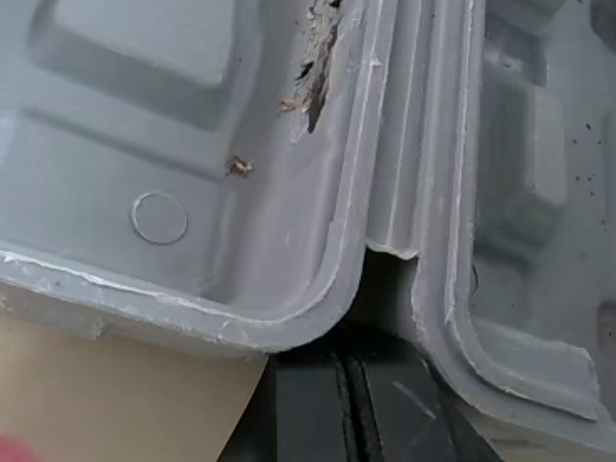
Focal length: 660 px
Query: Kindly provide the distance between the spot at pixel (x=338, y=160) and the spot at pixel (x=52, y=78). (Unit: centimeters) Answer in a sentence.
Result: The distance separating the spot at pixel (x=338, y=160) and the spot at pixel (x=52, y=78) is roughly 4.2 centimeters.
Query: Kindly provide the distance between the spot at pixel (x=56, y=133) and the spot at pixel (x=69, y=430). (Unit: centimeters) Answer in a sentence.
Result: The distance separating the spot at pixel (x=56, y=133) and the spot at pixel (x=69, y=430) is roughly 4.1 centimeters.
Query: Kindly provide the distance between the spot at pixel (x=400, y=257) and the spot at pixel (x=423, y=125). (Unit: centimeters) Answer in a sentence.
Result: The distance separating the spot at pixel (x=400, y=257) and the spot at pixel (x=423, y=125) is roughly 2.0 centimeters.
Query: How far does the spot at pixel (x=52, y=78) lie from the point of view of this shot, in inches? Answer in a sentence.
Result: From where the picture was taken, the spot at pixel (x=52, y=78) is about 3.7 inches away.
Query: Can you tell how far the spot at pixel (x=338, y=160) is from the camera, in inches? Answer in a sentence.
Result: Relative to the camera, the spot at pixel (x=338, y=160) sits at a depth of 3.5 inches.
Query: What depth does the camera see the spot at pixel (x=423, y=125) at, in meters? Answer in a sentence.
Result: From the lens, the spot at pixel (x=423, y=125) is about 0.093 meters away.
